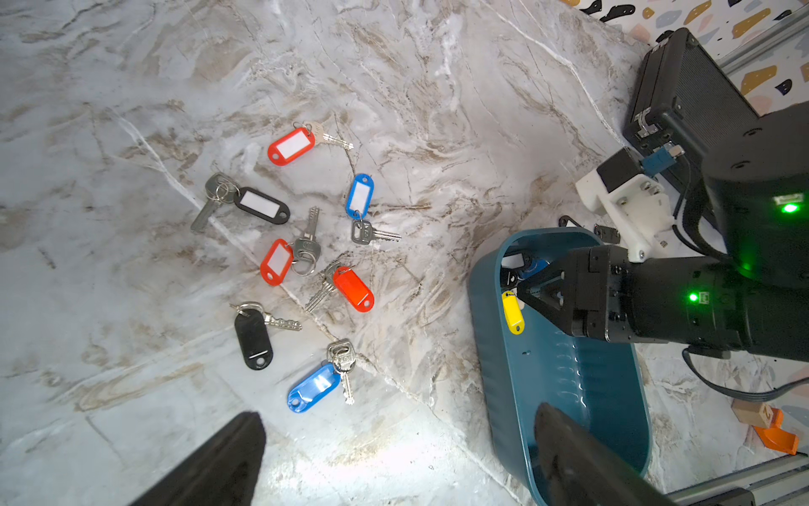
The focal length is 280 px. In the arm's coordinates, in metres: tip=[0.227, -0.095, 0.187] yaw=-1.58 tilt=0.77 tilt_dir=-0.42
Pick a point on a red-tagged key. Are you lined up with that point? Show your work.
Red-tagged key: pixel (349, 283)
Going straight down, the gripper lands at: (330, 365)
Error right in the picture ≈ 0.014 m
Error up in the picture ≈ 0.069 m
Picture right, in the arm's axes = (cos(yaw), sin(yaw)) = (cos(-1.58), sin(-1.58)) = (-0.009, -1.000)
Picture up, in the arm's axes = (-sin(yaw), cos(yaw)) = (1.000, -0.009)
Move = error right * picture right + error up * picture up = 0.014 * (-0.009, -1.000) + 0.069 * (1.000, -0.009) = (0.069, -0.015) m
Target = tip + move = (0.227, -0.095) + (0.069, -0.015) = (0.296, -0.110) m
Distance to move = sqrt(0.069^2 + (-0.015)^2) = 0.071 m
Lined up (within 0.02 m)? 0.071 >= 0.02, so no
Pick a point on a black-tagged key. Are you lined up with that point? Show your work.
Black-tagged key: pixel (257, 203)
Going straight down, the gripper lands at: (330, 365)
Error right in the picture ≈ -0.071 m
Error up in the picture ≈ 0.133 m
Picture right, in the arm's axes = (cos(yaw), sin(yaw)) = (cos(-1.58), sin(-1.58)) = (-0.009, -1.000)
Picture up, in the arm's axes = (-sin(yaw), cos(yaw)) = (1.000, -0.009)
Move = error right * picture right + error up * picture up = -0.071 * (-0.009, -1.000) + 0.133 * (1.000, -0.009) = (0.134, 0.070) m
Target = tip + move = (0.227, -0.095) + (0.134, 0.070) = (0.361, -0.025) m
Distance to move = sqrt(0.134^2 + 0.070^2) = 0.151 m
Lined up (within 0.02 m)? 0.151 >= 0.02, so no
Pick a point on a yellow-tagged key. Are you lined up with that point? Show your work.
Yellow-tagged key: pixel (512, 301)
Going straight down, the gripper lands at: (330, 365)
Error right in the picture ≈ 0.202 m
Error up in the picture ≈ 0.059 m
Picture right, in the arm's axes = (cos(yaw), sin(yaw)) = (cos(-1.58), sin(-1.58)) = (-0.009, -1.000)
Picture up, in the arm's axes = (-sin(yaw), cos(yaw)) = (1.000, -0.009)
Move = error right * picture right + error up * picture up = 0.202 * (-0.009, -1.000) + 0.059 * (1.000, -0.009) = (0.057, -0.203) m
Target = tip + move = (0.227, -0.095) + (0.057, -0.203) = (0.284, -0.298) m
Distance to move = sqrt(0.057^2 + (-0.203)^2) = 0.211 m
Lined up (within 0.02 m)? 0.211 >= 0.02, so no
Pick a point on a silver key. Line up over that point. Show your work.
Silver key: pixel (220, 187)
Going straight down, the gripper lands at: (330, 365)
Error right in the picture ≈ -0.102 m
Error up in the picture ≈ 0.144 m
Picture right, in the arm's axes = (cos(yaw), sin(yaw)) = (cos(-1.58), sin(-1.58)) = (-0.009, -1.000)
Picture up, in the arm's axes = (-sin(yaw), cos(yaw)) = (1.000, -0.009)
Move = error right * picture right + error up * picture up = -0.102 * (-0.009, -1.000) + 0.144 * (1.000, -0.009) = (0.145, 0.101) m
Target = tip + move = (0.227, -0.095) + (0.145, 0.101) = (0.372, 0.006) m
Distance to move = sqrt(0.145^2 + 0.101^2) = 0.177 m
Lined up before moving (within 0.02 m)? 0.177 >= 0.02, so no
